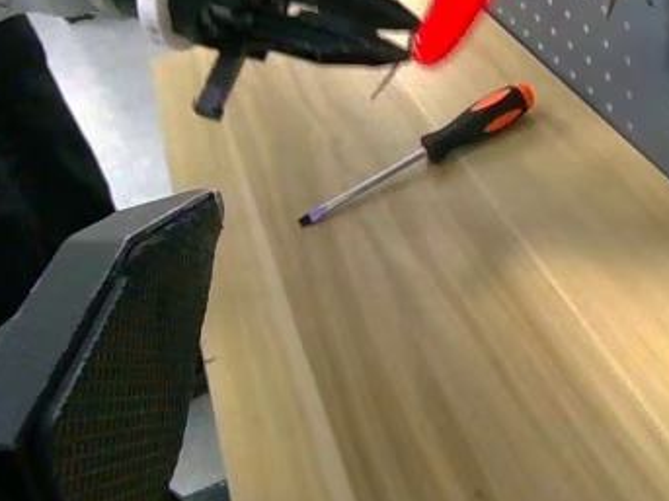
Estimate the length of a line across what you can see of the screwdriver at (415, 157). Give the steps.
Physical size: about 17.9 cm
Endpoints: (299, 222), (530, 93)
Size in pixels = sqrt((530 - 299)^2 + (222 - 93)^2) = 265 px
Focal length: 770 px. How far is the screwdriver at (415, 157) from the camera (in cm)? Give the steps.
Distance = focal length * physical size / size in pixels = 770 * 17.9 / 265 = 52.0 cm
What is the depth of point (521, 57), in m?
0.598
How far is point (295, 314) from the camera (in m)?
0.447
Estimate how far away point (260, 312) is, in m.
0.455
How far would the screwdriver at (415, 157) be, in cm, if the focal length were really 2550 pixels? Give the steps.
Distance = focal length * physical size / size in pixels = 2550 * 17.9 / 265 = 172.2 cm
